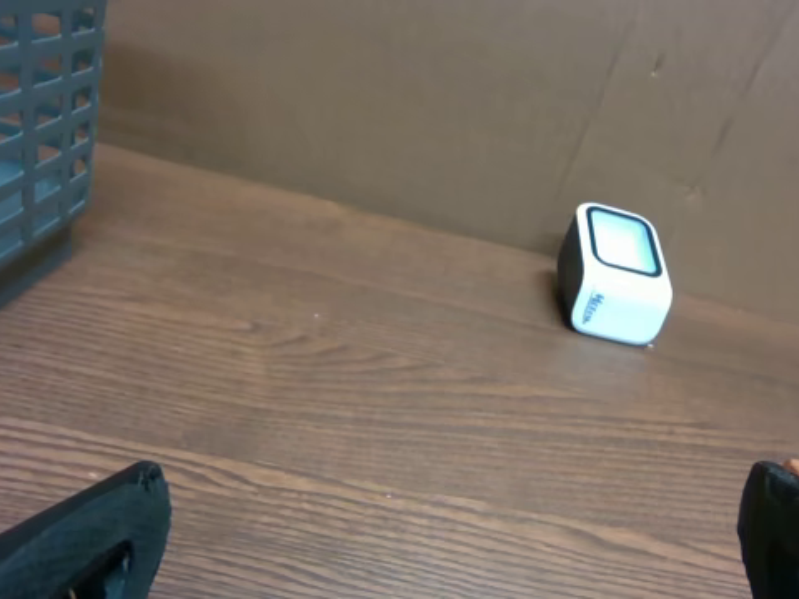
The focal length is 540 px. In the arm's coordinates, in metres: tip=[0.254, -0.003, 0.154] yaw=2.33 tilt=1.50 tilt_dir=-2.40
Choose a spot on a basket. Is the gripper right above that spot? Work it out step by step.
Basket: at (5, 52)
Going straight down, the gripper lands: below the image
Error right in the image ≈ -0.219 m
Error up in the image ≈ 0.217 m
Image right, in the arm's axes = (cos(yaw), sin(yaw)) = (cos(2.33), sin(2.33)) = (-0.688, 0.725)
Image up, in the arm's axes = (-sin(yaw), cos(yaw)) = (-0.725, -0.688)
Move = error right × image right + error up × image up = -0.219 × (-0.688, 0.725) + 0.217 × (-0.725, -0.688) = (-0.007, -0.308) m
Goal = tip + move = (0.254, -0.003) + (-0.007, -0.308) = (0.247, -0.311) m
Length of the move = √((-0.007)² + (-0.308)²) = 0.308 m
Lined up (within 0.02 m)? 0.308 ≥ 0.02, so no
